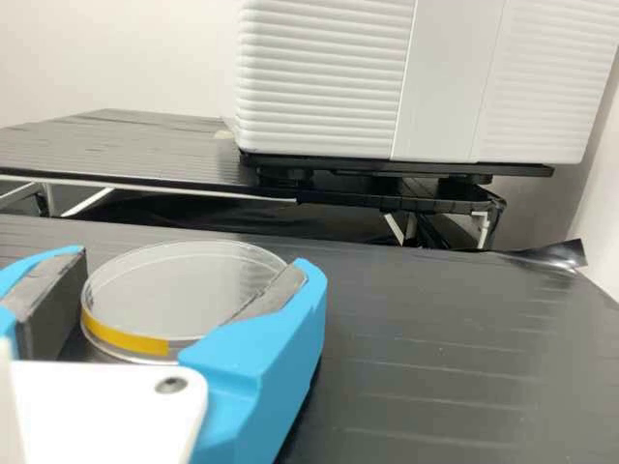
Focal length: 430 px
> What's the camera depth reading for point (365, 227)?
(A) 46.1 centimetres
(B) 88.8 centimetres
(B) 88.8 centimetres
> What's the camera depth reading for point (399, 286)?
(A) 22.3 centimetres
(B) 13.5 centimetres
(A) 22.3 centimetres
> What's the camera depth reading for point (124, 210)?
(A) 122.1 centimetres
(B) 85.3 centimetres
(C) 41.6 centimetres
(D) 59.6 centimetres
(B) 85.3 centimetres
